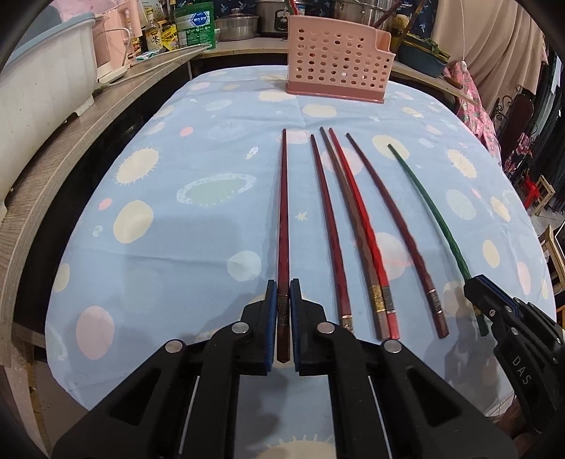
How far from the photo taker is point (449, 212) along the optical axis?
0.603ft

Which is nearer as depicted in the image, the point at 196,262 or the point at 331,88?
the point at 196,262

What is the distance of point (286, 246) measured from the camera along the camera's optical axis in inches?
6.18

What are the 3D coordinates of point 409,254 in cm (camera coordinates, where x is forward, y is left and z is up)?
(15.6, -10.3, -2.1)

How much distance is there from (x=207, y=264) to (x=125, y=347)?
0.305 ft

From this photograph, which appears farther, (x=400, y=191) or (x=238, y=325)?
(x=400, y=191)

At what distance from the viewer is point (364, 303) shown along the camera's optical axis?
0.136m

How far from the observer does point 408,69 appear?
0.538 metres

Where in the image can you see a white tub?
(38,81)

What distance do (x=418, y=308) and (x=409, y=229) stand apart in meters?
0.071

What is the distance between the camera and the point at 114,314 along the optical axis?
0.120 meters

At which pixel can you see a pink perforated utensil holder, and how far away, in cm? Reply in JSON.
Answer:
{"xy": [337, 59], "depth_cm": 26.3}

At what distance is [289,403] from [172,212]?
0.569ft

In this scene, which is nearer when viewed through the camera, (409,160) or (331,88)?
(409,160)

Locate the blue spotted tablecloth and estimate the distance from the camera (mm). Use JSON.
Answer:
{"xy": [198, 226], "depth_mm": 167}

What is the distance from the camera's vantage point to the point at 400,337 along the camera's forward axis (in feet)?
0.396

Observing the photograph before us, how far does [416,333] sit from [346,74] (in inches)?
14.70

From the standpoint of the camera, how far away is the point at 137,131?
0.411 meters

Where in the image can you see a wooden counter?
(88,141)

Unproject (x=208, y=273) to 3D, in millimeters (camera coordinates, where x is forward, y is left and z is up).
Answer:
(146, 53, -31)

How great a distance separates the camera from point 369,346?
0.066m
